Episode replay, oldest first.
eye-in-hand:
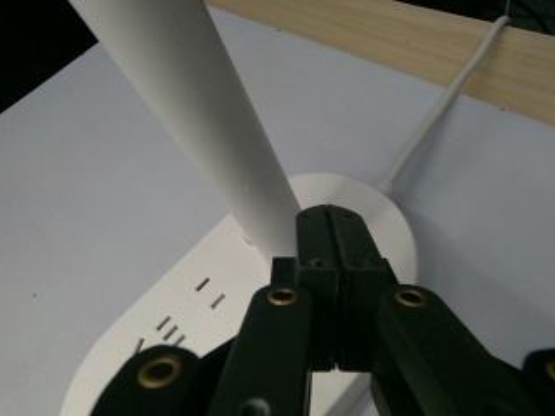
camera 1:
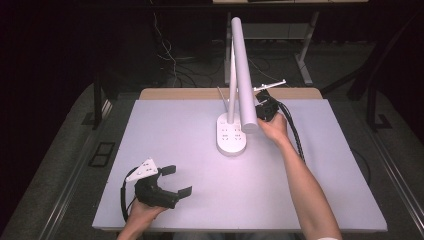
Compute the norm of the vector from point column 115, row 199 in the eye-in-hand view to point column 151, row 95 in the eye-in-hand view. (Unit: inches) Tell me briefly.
About 8.2 inches.

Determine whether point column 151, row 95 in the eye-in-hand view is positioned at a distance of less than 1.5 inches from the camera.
No.

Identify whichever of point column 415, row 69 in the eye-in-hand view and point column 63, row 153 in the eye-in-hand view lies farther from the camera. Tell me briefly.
Point column 63, row 153 in the eye-in-hand view, I'd say.

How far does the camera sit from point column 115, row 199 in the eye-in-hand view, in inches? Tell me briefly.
10.7 inches from the camera.

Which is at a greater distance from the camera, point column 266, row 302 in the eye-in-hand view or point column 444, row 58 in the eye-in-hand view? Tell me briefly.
My answer is point column 444, row 58 in the eye-in-hand view.

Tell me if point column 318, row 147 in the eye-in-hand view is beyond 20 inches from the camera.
No.

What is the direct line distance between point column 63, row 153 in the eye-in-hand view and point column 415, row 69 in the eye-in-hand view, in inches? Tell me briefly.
They're about 11.5 inches apart.

